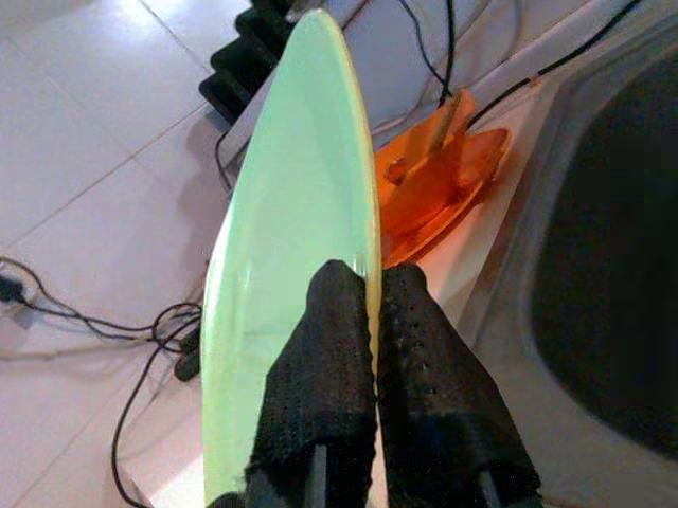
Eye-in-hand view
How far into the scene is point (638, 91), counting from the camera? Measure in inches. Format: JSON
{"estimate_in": 13.1}

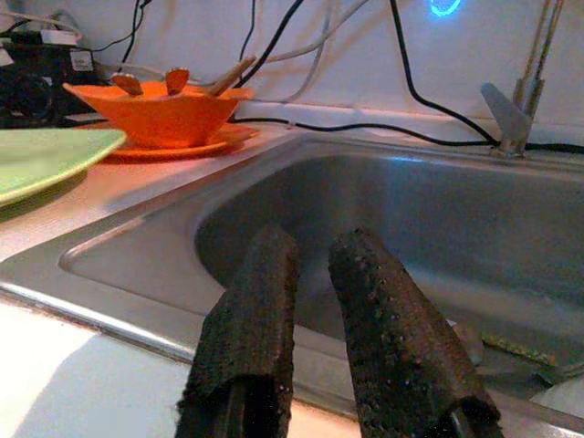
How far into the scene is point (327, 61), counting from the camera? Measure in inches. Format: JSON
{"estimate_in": 20.9}

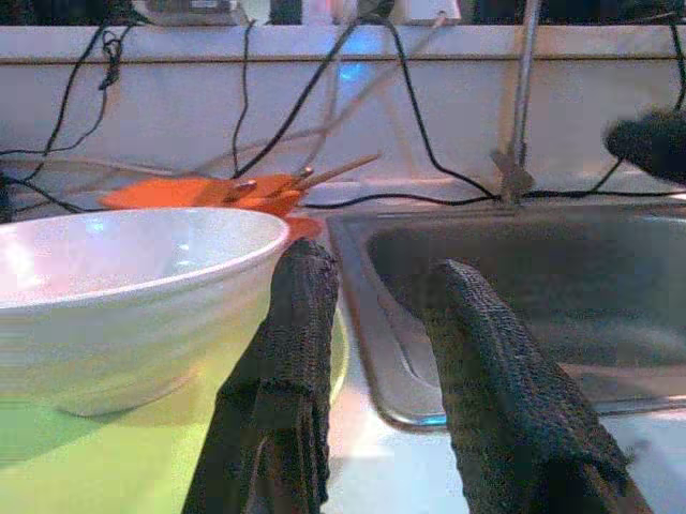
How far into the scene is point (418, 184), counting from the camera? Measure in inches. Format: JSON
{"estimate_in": 24.9}

